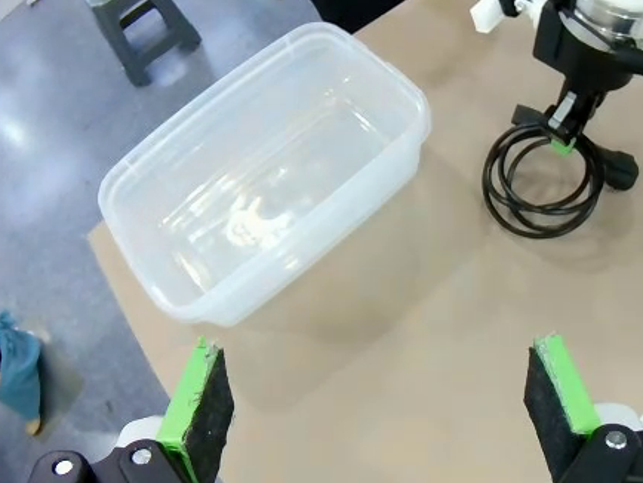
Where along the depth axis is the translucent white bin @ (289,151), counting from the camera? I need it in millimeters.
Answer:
646
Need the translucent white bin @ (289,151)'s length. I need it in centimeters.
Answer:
33.0
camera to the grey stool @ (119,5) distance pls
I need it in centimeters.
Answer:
167.4
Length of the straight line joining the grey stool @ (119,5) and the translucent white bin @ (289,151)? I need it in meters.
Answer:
1.483
